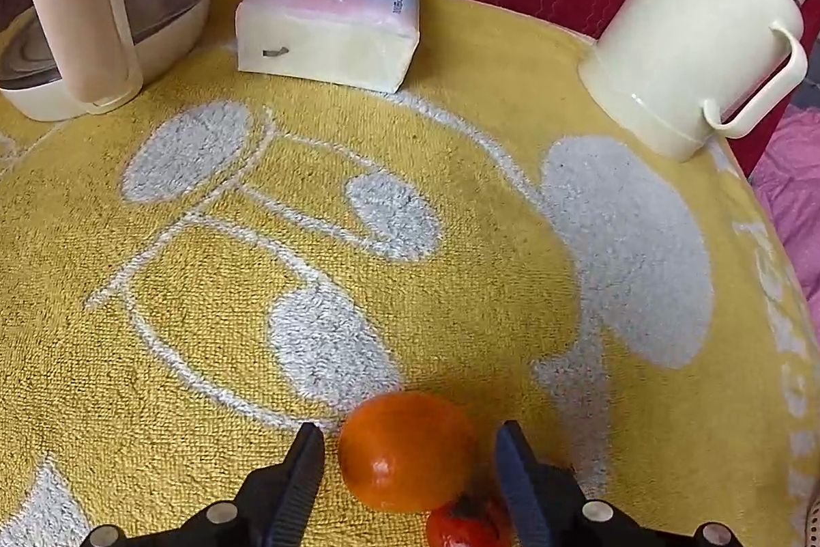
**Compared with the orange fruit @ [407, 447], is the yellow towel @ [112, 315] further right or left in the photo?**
Left.

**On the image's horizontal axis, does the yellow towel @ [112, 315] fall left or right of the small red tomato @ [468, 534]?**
Left.

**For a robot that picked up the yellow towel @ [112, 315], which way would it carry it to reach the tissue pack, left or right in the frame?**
Right.

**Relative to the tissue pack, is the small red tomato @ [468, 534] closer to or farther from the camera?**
Closer.

